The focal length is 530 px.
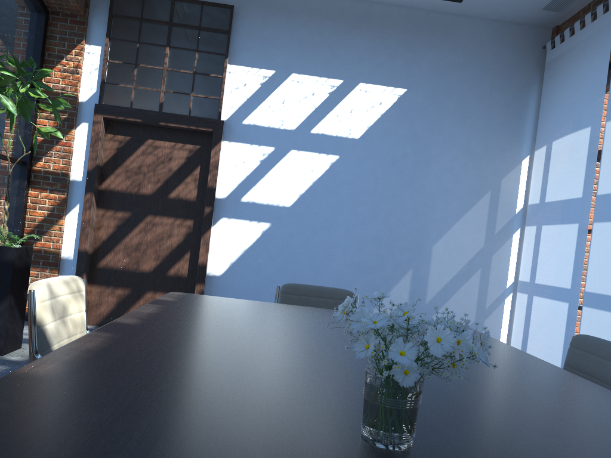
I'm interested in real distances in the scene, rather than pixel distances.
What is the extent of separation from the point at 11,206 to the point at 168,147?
174cm

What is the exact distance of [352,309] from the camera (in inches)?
40.7

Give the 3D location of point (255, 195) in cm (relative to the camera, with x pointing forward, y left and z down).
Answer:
(594, 56, -62)

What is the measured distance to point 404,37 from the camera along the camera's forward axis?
6.01 metres

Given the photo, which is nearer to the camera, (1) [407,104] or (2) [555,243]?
(2) [555,243]

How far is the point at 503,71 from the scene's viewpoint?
239 inches

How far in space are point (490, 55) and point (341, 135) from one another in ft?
6.43

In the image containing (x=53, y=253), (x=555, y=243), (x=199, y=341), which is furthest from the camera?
(x=53, y=253)

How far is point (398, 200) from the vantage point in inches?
238

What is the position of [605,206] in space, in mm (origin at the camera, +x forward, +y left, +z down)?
(4603, -2610, -379)

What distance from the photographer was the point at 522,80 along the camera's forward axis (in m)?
6.10

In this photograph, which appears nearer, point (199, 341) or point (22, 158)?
point (199, 341)

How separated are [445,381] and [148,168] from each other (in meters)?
4.96

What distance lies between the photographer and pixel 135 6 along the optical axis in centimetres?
577

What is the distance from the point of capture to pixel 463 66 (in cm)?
605

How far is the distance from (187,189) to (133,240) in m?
0.83

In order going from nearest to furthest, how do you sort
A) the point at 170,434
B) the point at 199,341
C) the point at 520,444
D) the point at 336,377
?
the point at 170,434, the point at 520,444, the point at 336,377, the point at 199,341

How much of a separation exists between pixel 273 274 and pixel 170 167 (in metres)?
1.67

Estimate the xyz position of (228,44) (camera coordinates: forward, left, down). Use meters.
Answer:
(5.82, 0.84, -2.26)

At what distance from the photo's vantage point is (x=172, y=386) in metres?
1.28

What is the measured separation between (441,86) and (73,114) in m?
4.10

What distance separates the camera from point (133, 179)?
233 inches
